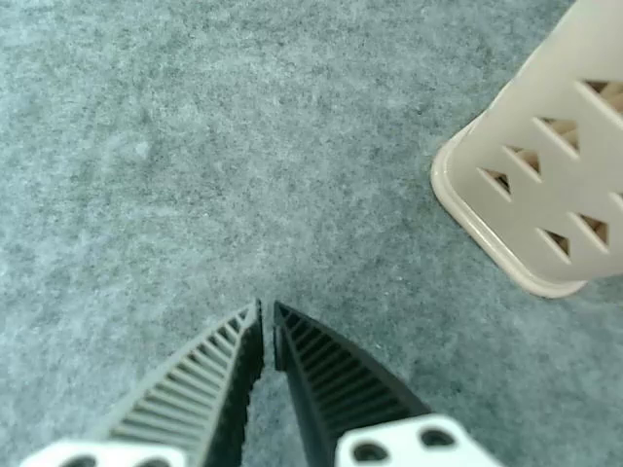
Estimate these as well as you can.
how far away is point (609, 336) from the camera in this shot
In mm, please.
around 185 millimeters

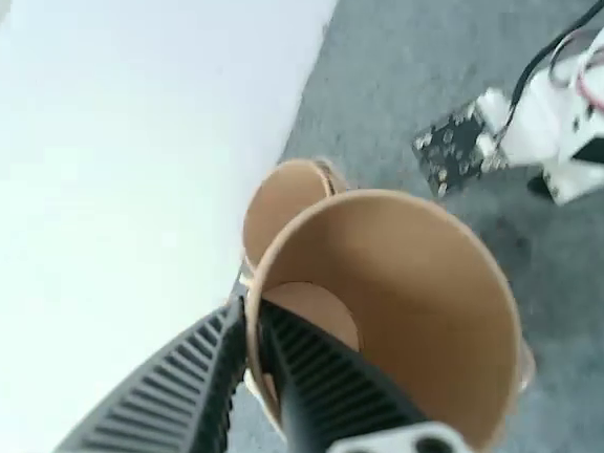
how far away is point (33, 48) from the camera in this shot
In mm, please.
around 435 millimeters

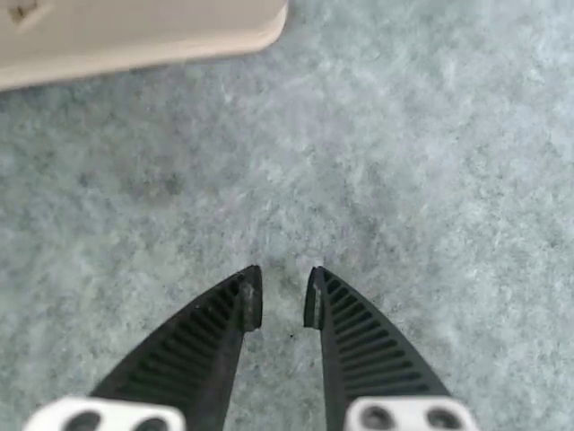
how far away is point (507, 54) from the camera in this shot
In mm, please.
around 195 millimeters

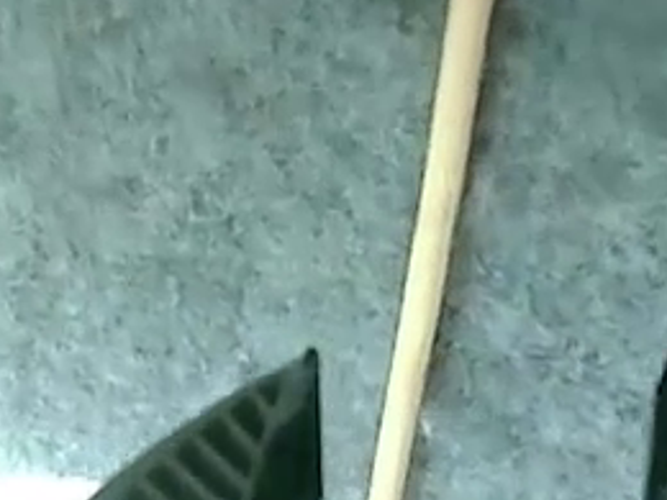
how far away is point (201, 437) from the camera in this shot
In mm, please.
around 119 millimeters

